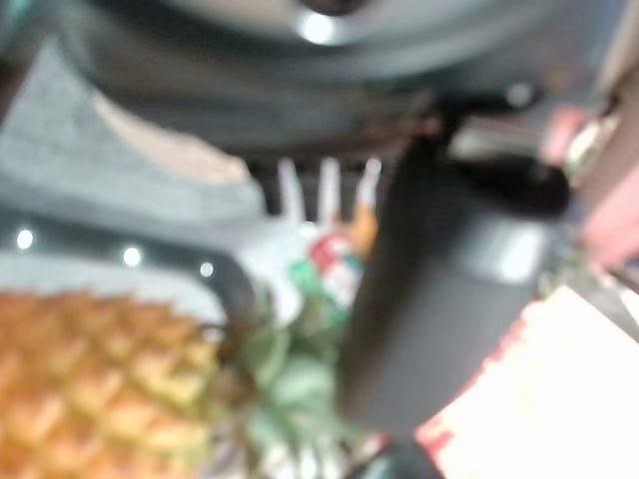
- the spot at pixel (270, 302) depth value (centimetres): 15.5
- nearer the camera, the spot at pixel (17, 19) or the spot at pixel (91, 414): spot at pixel (91, 414)
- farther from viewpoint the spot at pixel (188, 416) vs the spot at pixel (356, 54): spot at pixel (188, 416)
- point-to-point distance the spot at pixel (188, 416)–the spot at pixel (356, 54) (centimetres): 13.1
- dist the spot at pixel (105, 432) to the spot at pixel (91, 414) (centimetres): 0.7
